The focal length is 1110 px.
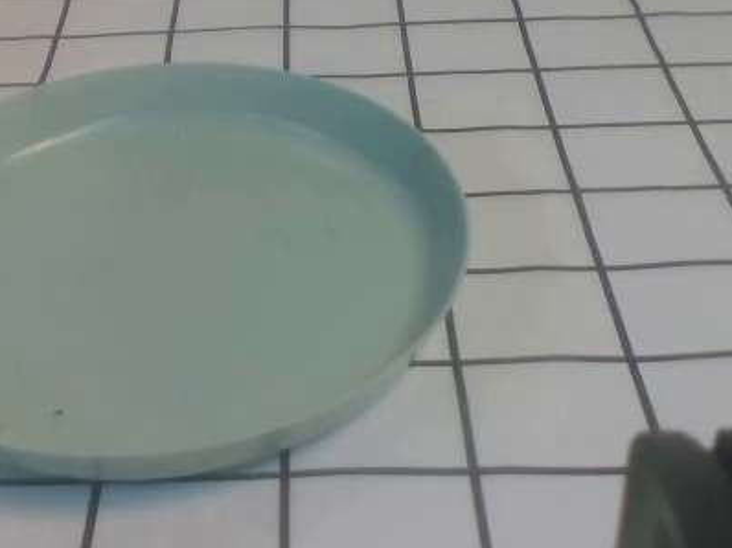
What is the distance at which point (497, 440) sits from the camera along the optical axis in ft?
0.982

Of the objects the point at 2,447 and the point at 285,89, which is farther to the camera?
the point at 285,89

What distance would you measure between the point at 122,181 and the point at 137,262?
4.4 cm

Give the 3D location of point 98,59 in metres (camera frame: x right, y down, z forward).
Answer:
(-0.114, -0.091, 0.473)

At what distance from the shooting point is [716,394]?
314mm

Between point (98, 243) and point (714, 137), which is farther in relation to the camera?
point (714, 137)

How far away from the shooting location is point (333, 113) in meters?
0.393

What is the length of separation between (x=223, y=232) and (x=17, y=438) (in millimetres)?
102

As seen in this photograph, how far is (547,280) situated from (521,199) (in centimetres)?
4.5

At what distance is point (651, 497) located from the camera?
102 mm

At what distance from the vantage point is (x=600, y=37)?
481mm

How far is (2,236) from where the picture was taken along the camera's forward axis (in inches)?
14.19

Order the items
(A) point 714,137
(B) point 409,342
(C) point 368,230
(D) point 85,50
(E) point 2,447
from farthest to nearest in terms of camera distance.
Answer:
1. (D) point 85,50
2. (A) point 714,137
3. (C) point 368,230
4. (B) point 409,342
5. (E) point 2,447

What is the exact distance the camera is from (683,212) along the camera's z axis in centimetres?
38.0

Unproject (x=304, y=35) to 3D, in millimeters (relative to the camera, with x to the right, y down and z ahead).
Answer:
(-27, -103, 487)

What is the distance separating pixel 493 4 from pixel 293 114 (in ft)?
0.489

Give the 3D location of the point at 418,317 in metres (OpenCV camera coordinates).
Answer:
(0.015, 0.013, 0.327)

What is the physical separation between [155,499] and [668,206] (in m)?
0.201

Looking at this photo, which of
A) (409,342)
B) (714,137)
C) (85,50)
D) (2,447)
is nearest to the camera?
(2,447)

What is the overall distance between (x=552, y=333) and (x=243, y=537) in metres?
0.114

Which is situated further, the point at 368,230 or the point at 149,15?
the point at 149,15

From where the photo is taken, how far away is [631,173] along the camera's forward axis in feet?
1.311

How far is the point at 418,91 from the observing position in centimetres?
44.8
